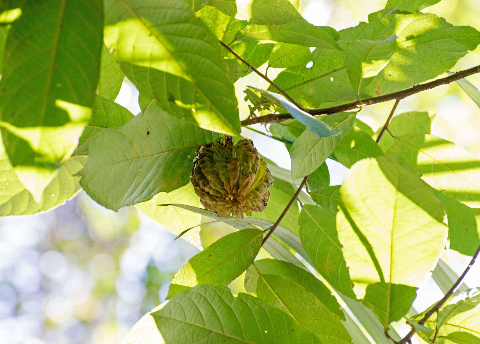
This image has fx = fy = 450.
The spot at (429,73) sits 0.379m from the camera.
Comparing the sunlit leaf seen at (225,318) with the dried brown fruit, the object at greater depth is the dried brown fruit.
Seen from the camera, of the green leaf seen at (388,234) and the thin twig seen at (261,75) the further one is the thin twig.
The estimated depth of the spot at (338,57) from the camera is 0.396m.
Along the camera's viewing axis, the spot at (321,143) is 0.346m out.
